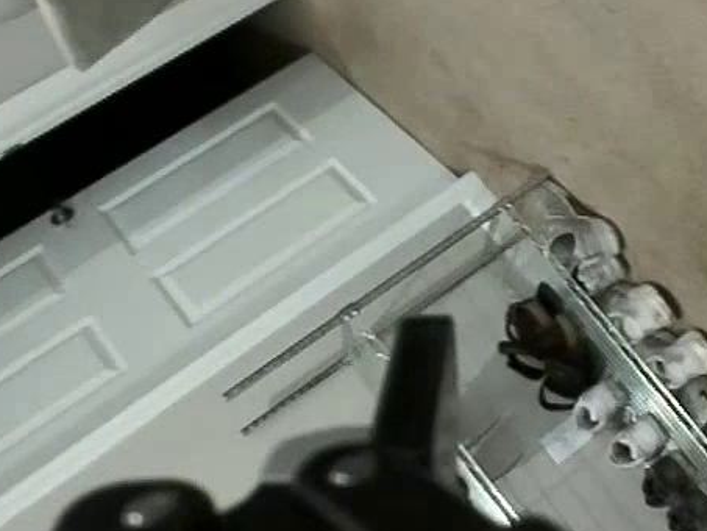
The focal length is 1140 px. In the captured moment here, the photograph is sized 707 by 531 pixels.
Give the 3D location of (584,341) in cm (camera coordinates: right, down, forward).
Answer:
(50.2, 16.6, 245.2)

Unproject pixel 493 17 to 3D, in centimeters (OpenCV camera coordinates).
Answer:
(28.2, -49.6, 227.7)

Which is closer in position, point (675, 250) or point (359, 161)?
point (675, 250)

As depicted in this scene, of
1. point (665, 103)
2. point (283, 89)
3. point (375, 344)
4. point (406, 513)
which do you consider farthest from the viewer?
point (283, 89)

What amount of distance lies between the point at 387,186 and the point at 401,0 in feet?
2.06

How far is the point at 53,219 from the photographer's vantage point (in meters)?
3.43

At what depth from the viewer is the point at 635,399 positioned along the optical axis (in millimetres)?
2383

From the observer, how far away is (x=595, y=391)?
243.8 cm

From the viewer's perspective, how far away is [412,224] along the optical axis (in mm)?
2952

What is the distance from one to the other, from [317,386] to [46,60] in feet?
3.77

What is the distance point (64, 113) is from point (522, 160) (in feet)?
4.28

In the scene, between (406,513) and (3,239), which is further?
(3,239)

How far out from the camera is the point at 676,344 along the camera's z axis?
7.386 feet

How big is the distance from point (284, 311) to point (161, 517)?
2823 millimetres

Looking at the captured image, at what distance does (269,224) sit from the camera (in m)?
3.21

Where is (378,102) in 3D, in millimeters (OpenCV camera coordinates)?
(76, -461, 3270)

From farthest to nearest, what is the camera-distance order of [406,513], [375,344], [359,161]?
[359,161]
[375,344]
[406,513]

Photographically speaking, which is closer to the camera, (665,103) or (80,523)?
(80,523)

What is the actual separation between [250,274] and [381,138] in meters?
0.54

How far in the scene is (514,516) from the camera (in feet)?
8.28

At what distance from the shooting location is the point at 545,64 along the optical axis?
219.0 cm

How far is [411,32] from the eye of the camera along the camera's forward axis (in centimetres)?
273.0

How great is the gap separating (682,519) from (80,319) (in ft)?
5.44
